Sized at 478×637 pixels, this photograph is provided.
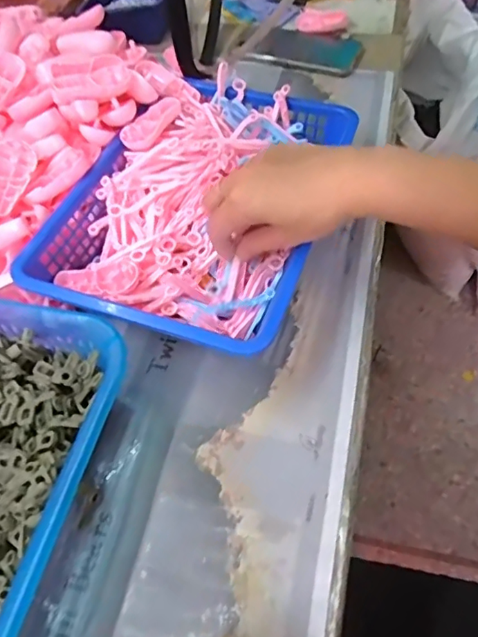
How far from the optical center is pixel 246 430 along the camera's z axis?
1.243 ft

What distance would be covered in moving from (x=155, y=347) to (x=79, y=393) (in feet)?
0.25

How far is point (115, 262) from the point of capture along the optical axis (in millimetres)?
429

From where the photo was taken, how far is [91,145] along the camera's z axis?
489 millimetres

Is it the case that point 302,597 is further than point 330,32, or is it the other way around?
point 330,32

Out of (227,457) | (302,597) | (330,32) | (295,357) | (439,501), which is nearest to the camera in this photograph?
(302,597)

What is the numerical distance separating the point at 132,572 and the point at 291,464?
126 millimetres

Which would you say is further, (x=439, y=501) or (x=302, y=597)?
(x=439, y=501)

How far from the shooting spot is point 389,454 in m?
1.06

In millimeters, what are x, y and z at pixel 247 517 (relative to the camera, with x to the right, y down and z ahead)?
(6, 134, 345)

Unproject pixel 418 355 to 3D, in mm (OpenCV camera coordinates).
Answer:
(420, 86, 1191)

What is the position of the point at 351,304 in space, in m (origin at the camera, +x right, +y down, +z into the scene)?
(0.097, -0.012, 0.441)

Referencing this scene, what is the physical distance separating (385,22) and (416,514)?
0.86m

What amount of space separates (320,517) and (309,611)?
5.5cm

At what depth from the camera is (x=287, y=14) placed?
27.73 inches

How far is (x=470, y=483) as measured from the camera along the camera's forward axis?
3.398ft

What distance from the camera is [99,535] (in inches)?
13.58

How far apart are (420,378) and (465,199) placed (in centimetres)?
90.8

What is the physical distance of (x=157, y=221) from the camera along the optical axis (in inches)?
17.33

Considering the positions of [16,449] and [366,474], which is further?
[366,474]

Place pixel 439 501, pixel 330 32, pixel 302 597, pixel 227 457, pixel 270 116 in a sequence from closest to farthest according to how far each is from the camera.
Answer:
1. pixel 302 597
2. pixel 227 457
3. pixel 270 116
4. pixel 330 32
5. pixel 439 501

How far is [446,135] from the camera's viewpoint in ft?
3.19

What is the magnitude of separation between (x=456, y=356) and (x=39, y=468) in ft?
3.55
